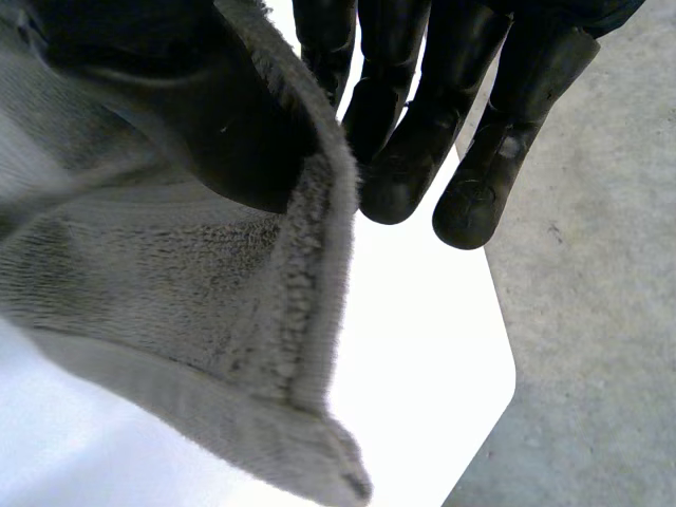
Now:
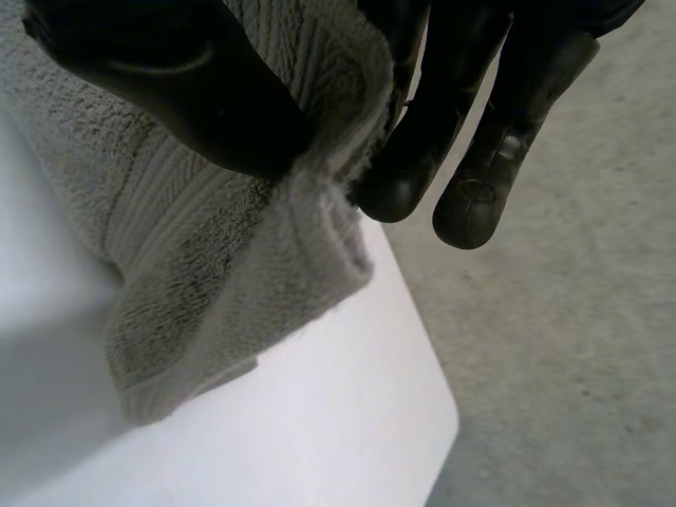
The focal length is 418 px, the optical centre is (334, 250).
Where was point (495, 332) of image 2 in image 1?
[578, 297]
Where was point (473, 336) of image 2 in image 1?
[550, 298]
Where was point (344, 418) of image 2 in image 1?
[385, 378]
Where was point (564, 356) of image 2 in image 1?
[663, 338]
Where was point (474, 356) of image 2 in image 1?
[547, 320]
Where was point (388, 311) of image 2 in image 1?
[452, 258]
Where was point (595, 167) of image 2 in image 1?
out of view
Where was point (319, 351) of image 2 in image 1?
[364, 300]
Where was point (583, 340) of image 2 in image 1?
out of view
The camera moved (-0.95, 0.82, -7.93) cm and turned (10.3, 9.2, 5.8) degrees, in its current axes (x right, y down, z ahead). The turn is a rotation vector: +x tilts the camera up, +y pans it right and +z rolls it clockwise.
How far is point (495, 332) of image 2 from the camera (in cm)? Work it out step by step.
Match in image 1: (578, 297)
Lens distortion: small
Corrected for the turn = (578, 297) rotated by (-10.3, -9.2, -5.8) degrees = (508, 348)
Shift in y = 348 - 332 = 16 px
Pixels from centre = 348 - 250 = 98 px
Depth = (focal length * move down - pixels from centre * move ahead) / shift = (418 * 0.82 - 98 * (-7.93)) / 16 = (342.76 - (-777.14)) / 16 = 1119.9 / 16 = 70.0 cm
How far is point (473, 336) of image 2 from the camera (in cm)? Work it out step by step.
Match in image 1: (550, 298)
Lens distortion: small
Corrected for the turn = (550, 298) rotated by (-10.3, -9.2, -5.8) degrees = (483, 352)
Shift in y = 352 - 336 = 16 px
Pixels from centre = 352 - 250 = 102 px
Depth = (focal length * move down - pixels from centre * move ahead) / shift = (418 * 0.82 - 102 * (-7.93)) / 16 = (342.76 - (-808.86)) / 16 = 1151.62 / 16 = 72.0 cm
